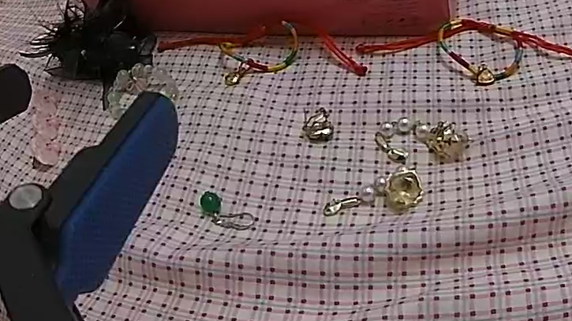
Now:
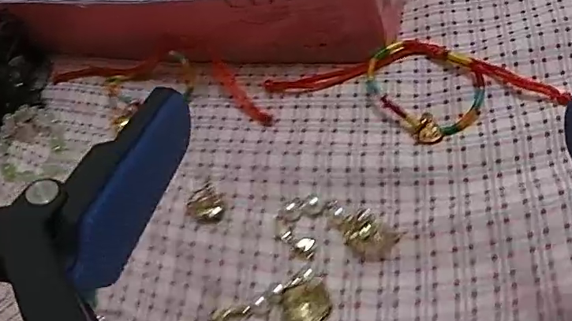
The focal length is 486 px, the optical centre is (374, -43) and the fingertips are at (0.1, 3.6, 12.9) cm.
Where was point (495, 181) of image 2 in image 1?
[533, 109]
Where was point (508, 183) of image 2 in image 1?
[542, 110]
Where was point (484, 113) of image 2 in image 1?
[522, 67]
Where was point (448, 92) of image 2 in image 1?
[496, 53]
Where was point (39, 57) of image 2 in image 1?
[143, 32]
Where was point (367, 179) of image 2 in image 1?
[442, 107]
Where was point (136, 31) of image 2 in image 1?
[248, 7]
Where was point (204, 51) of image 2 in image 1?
[307, 25]
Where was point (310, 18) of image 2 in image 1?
out of view
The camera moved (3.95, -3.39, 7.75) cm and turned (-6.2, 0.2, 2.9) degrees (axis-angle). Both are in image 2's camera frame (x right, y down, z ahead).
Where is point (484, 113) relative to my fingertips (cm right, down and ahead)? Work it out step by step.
Match in image 1: (522, 67)
Lens distortion: small
With the camera's turn undone = (522, 67) rotated by (6.2, -0.2, -2.9) degrees = (522, 5)
Shift in y = 5 − 113 = -108 px
Pixels from centre = 5 − (-43) = 48 px
Depth = (focal length × move down − pixels from centre × move ahead) / shift = (486 × (-3.39) − 48 × 7.75) / (-108) = (-1647.54 − 372) / (-108) = -2019.54 / (-108) = 18.7 cm
Right of the camera ≈ 4.5 cm
Down from the camera ≈ 6.4 cm
Offset = (right, down, depth) − fingertips = (4.5, 6.4, 18.7) − (0.1, 3.6, 12.9) = (4.4, 2.8, 5.8) cm
Would the fingertips close on that exact spot? no
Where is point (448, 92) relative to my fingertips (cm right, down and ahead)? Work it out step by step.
Match in image 1: (496, 53)
Lens distortion: small
With the camera's turn undone = (496, 53) rotated by (6.2, -0.2, -2.9) degrees = (496, -7)
Shift in y = -7 − 92 = -99 px
Pixels from centre = -7 − (-43) = 36 px
Depth = (focal length × move down − pixels from centre × move ahead) / shift = (486 × (-3.39) − 36 × 7.75) / (-99) = (-1647.54 − 279) / (-99) = -1926.54 / (-99) = 19.5 cm
Right of the camera ≈ 3.1 cm
Down from the camera ≈ 5.6 cm
Offset = (right, down, depth) − fingertips = (3.1, 5.6, 19.5) − (0.1, 3.6, 12.9) = (3.0, 2.0, 6.6) cm
Would the fingertips close on that exact spot? no
